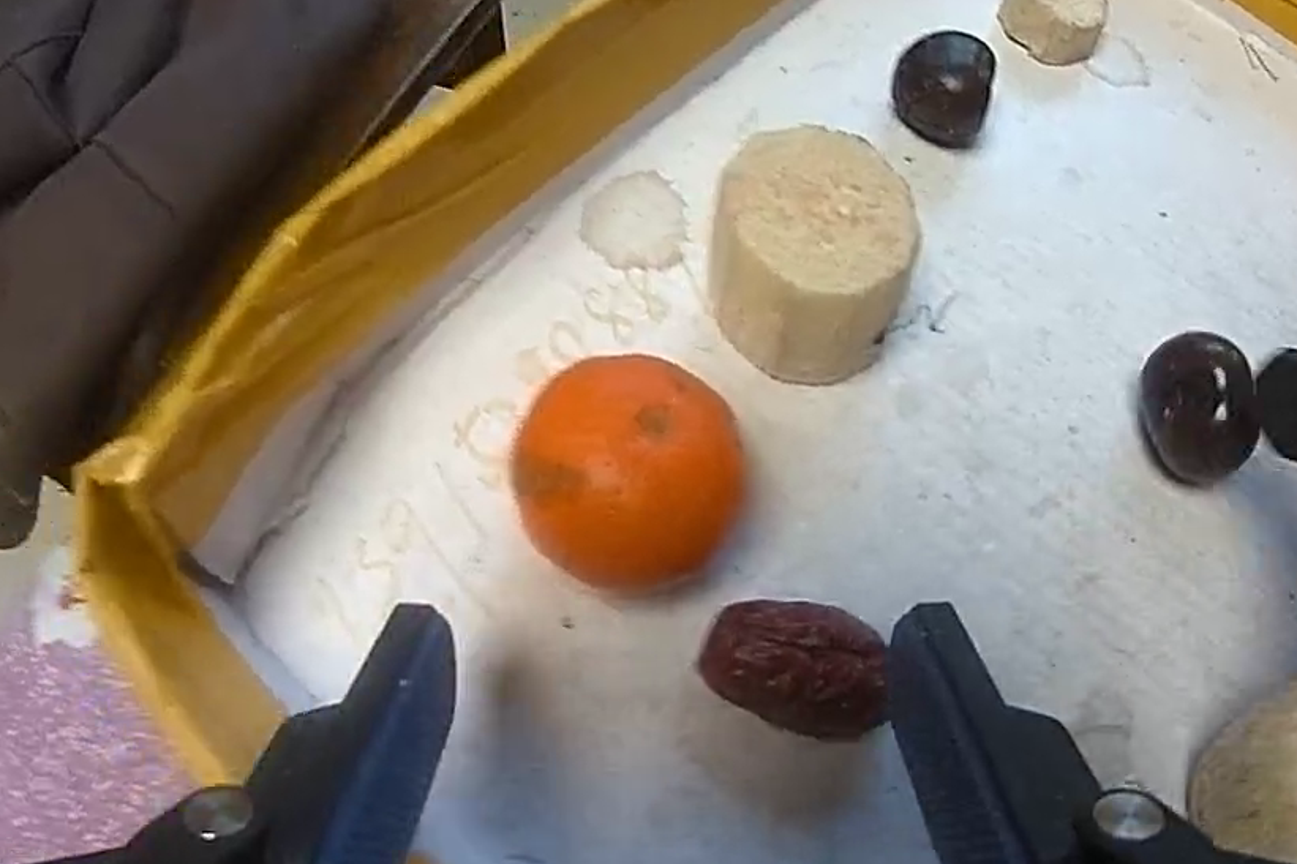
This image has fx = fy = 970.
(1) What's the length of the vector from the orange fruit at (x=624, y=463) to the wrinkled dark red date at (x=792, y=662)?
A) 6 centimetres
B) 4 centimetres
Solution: B) 4 centimetres
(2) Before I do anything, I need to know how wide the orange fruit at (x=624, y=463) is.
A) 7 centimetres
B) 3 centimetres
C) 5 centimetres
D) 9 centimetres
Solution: B) 3 centimetres
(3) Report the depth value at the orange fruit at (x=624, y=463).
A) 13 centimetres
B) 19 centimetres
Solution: A) 13 centimetres
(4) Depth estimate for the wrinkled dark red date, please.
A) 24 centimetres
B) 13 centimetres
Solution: B) 13 centimetres
